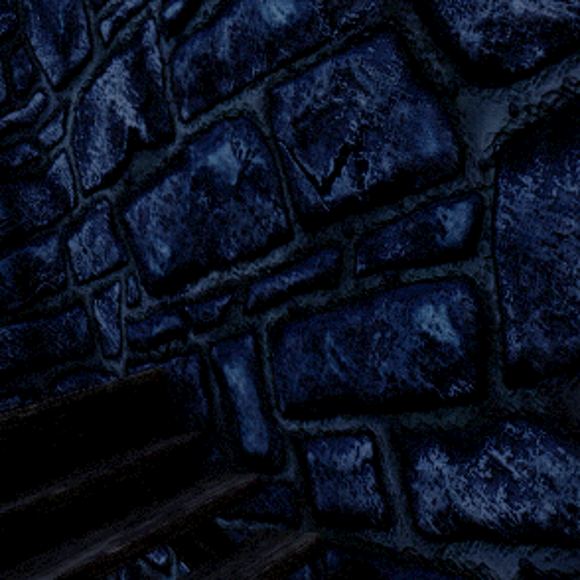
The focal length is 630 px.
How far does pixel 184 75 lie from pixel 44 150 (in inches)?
65.9

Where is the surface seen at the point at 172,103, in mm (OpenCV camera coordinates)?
(-521, -867, 2911)

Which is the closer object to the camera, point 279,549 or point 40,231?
point 279,549

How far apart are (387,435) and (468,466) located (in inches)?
13.0

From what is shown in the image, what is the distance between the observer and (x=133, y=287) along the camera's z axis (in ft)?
11.5

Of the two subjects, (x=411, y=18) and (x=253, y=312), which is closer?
(x=411, y=18)

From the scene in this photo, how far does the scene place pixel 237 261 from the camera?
2734mm

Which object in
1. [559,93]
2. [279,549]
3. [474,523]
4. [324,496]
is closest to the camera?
[559,93]

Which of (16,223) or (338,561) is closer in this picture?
(338,561)

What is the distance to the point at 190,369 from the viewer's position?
10.4 ft

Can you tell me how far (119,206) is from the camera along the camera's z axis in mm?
3470

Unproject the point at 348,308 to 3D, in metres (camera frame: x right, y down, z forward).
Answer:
(0.22, 0.06, 2.27)

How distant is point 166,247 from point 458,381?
1.71 meters

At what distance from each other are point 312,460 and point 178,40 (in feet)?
6.14

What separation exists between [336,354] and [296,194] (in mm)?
608

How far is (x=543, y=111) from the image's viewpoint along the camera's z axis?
1543mm

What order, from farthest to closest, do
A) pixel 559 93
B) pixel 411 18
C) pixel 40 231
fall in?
1. pixel 40 231
2. pixel 411 18
3. pixel 559 93

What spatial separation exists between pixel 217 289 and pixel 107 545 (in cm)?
106

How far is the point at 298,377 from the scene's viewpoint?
255cm

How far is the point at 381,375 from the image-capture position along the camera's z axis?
2.20 meters

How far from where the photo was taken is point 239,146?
2584 mm

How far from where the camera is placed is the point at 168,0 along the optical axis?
2795 mm

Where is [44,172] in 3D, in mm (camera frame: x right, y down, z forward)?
(-1501, -766, 4164)
